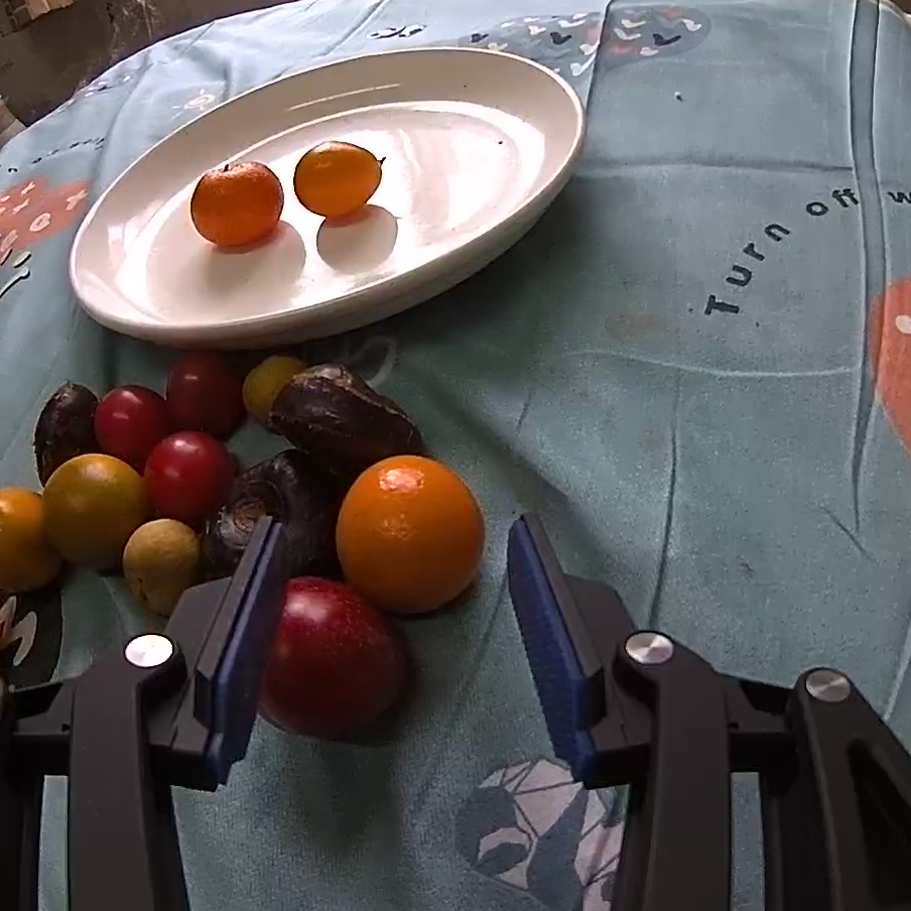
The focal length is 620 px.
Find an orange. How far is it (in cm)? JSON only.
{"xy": [408, 538], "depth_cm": 14.1}
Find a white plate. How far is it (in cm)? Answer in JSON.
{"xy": [475, 138], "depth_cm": 30.3}
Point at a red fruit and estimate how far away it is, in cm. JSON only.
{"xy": [336, 666], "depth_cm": 12.2}
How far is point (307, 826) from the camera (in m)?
0.120
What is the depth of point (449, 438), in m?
0.190
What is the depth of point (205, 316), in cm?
25.3
